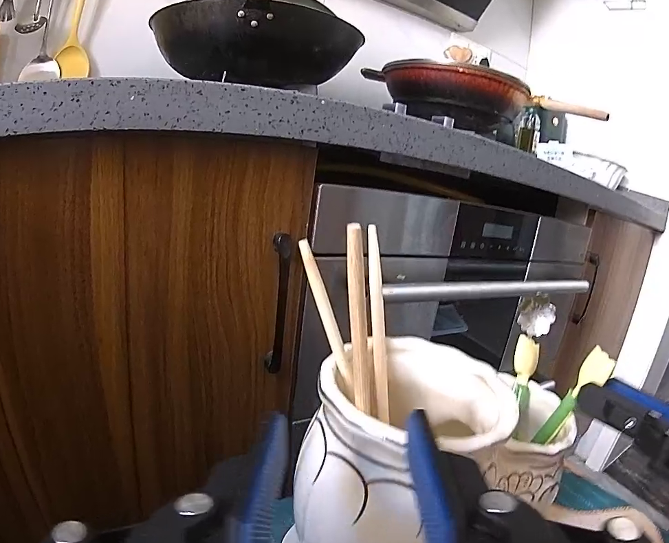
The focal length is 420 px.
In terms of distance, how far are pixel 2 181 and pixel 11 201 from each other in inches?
0.81

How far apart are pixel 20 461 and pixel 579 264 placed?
37.38 inches

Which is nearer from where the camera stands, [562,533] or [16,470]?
[562,533]

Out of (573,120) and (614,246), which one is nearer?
(614,246)

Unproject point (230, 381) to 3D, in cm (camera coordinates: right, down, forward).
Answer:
(-11.4, 11.8, 44.2)

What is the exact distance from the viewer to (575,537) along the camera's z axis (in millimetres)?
64

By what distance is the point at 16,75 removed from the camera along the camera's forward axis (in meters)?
0.612

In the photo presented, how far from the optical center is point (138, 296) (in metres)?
0.367

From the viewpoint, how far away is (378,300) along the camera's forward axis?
7.81 inches

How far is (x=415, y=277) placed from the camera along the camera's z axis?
20.85 inches

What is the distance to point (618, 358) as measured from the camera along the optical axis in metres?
1.036

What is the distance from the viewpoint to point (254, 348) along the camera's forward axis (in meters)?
0.444

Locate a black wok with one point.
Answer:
(258, 36)

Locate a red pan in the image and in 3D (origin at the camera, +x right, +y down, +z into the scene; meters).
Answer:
[458,84], at (0.232, -0.363, 0.732)

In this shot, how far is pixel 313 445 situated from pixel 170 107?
11.02 inches

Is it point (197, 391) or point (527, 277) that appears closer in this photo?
point (197, 391)

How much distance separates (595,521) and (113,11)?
1.119 m

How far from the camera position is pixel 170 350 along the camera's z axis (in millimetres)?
398

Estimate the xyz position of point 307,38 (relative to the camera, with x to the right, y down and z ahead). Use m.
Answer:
(-0.040, -0.345, 0.556)
